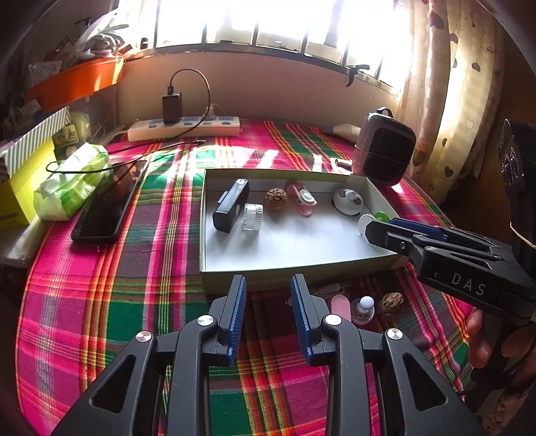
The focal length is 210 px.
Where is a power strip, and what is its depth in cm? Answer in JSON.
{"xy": [224, 126], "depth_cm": 38.5}
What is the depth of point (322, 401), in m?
0.112
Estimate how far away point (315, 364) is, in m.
0.064
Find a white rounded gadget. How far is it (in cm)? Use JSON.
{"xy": [347, 200], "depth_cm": 26.6}
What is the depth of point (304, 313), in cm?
8.5
